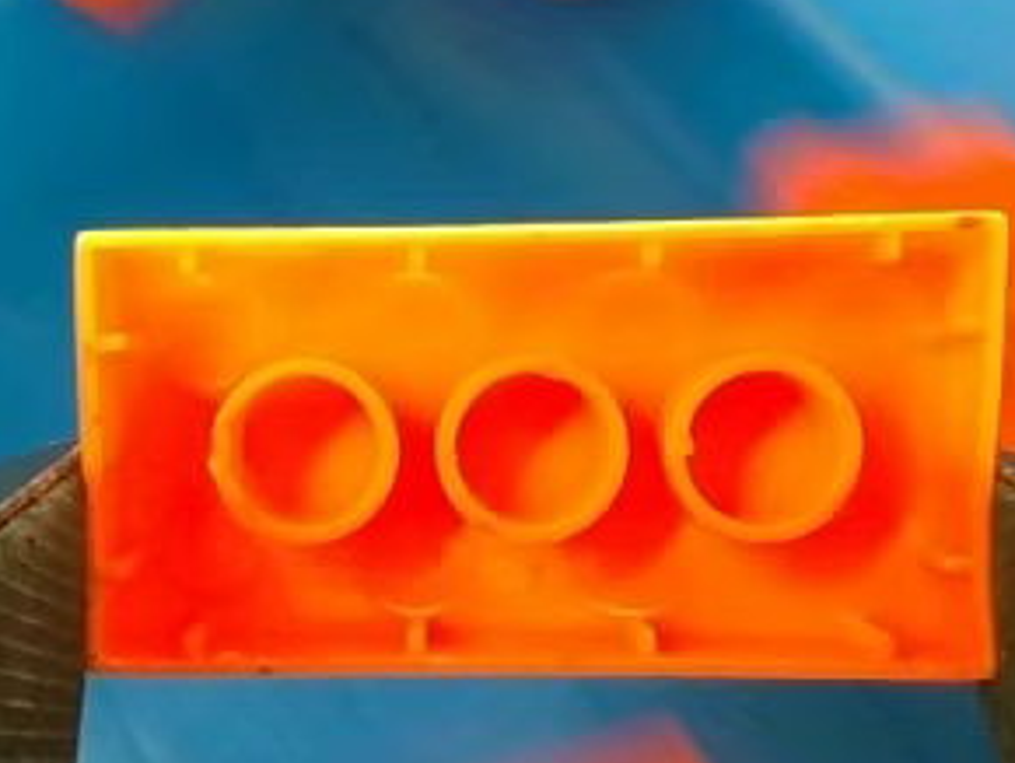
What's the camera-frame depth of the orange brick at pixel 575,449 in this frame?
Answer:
Roughly 0.092 metres from the viewpoint.
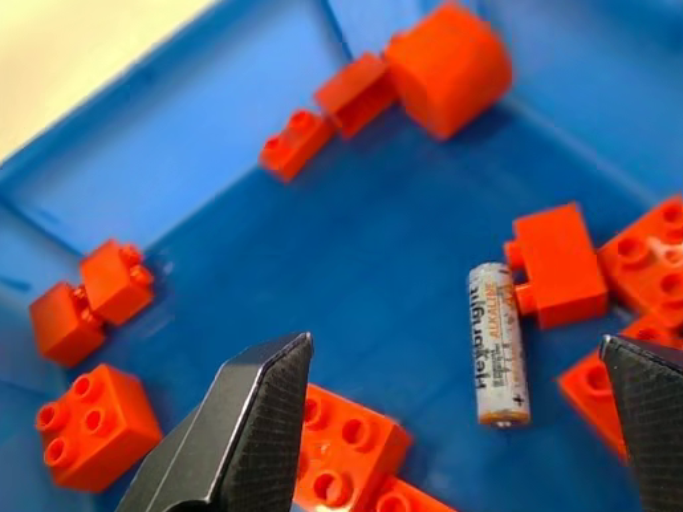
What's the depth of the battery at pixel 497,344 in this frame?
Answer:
Roughly 0.150 metres from the viewpoint.
